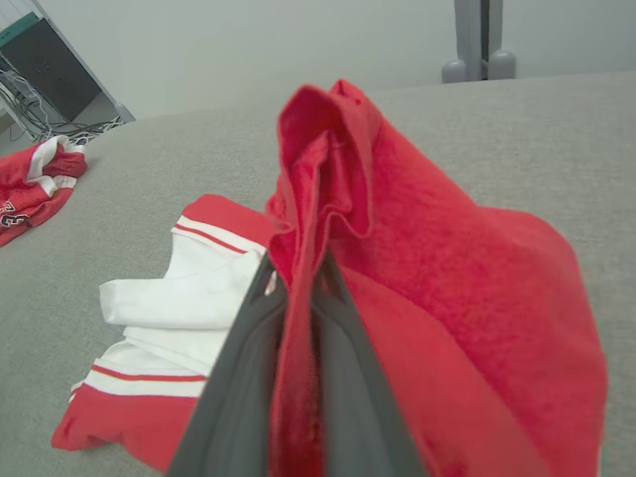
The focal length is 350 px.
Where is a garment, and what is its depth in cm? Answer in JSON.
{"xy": [24, 189], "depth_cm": 43.9}
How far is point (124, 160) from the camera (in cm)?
47.4
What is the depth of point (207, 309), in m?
0.206
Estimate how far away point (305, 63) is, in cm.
68.7
